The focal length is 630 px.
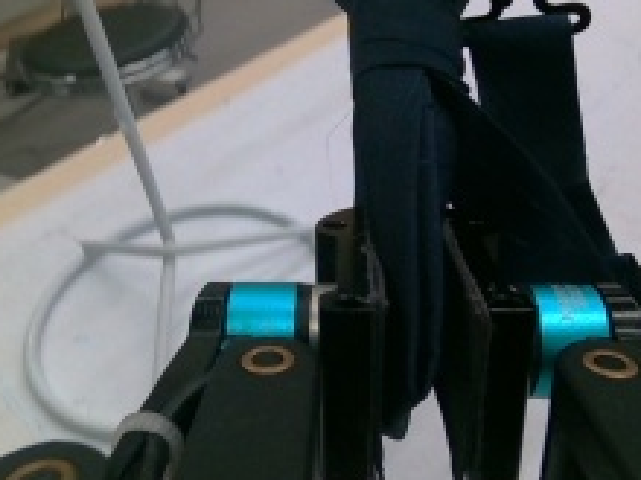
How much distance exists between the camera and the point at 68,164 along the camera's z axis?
43.7 centimetres

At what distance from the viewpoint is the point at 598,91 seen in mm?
372

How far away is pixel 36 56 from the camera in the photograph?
3.802ft

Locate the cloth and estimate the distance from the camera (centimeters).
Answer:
(400,103), 8.1 centimeters

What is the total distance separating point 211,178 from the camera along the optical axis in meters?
0.36

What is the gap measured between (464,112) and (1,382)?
0.817 ft

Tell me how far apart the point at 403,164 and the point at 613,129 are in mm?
304

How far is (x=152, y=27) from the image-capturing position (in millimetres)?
1177

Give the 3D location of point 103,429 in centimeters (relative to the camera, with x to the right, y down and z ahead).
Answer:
(-8.0, 7.0, 23.7)

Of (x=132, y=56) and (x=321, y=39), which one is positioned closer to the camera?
(x=321, y=39)

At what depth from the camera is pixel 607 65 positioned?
15.46 inches

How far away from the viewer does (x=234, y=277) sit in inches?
11.60

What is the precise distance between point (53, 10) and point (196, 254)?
6.136ft

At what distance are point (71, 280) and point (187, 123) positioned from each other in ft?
0.47

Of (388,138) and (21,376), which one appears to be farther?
(21,376)

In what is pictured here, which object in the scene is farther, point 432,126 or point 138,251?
point 138,251

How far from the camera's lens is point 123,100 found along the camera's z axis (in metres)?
0.23

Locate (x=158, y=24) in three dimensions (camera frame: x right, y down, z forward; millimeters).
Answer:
(-299, -401, 1180)
